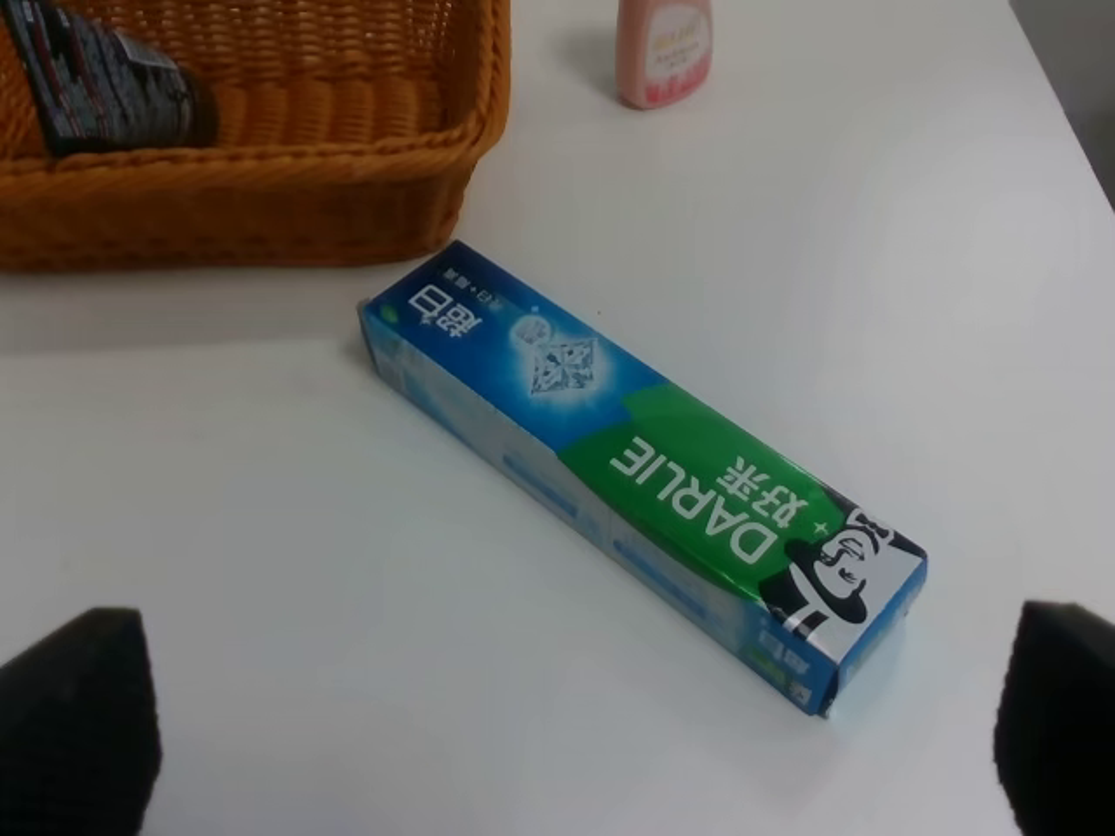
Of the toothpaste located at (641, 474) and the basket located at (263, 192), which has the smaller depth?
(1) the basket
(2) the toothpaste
2

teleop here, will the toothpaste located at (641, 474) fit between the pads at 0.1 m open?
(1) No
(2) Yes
2

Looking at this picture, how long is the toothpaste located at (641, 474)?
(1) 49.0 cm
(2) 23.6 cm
2

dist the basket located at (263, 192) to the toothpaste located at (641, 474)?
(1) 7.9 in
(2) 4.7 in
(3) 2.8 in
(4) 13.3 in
1

